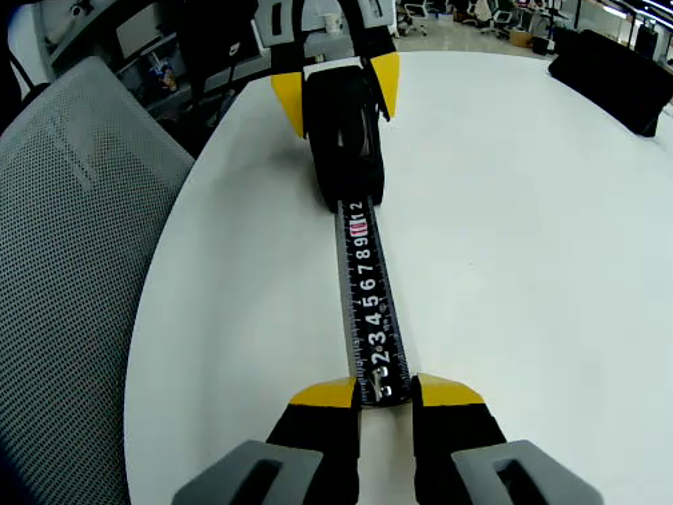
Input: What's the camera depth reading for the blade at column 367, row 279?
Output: Approx. 15.1 centimetres
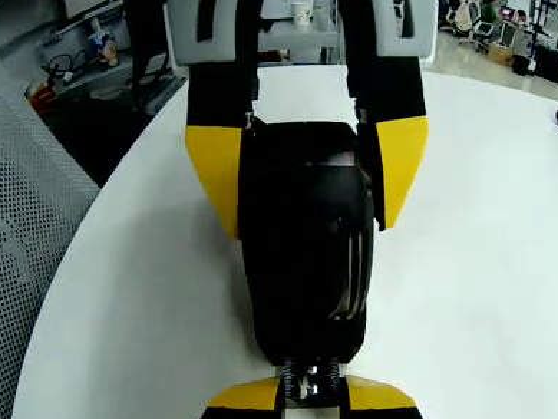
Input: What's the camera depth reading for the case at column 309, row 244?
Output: Approx. 8.8 centimetres
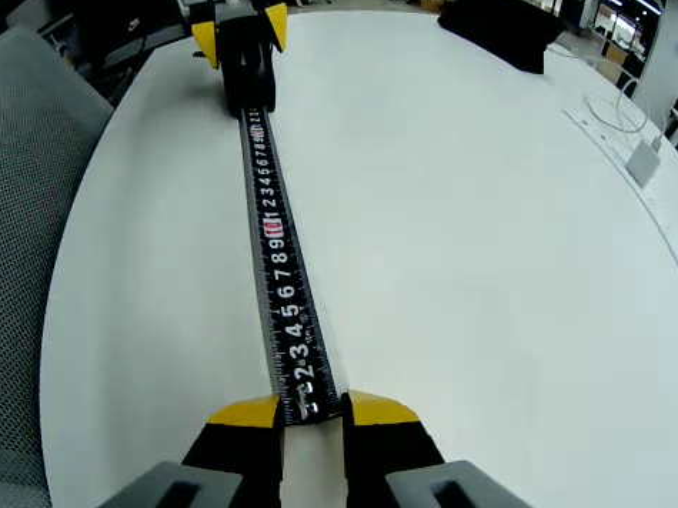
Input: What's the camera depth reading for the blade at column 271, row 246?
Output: Approx. 15.8 centimetres
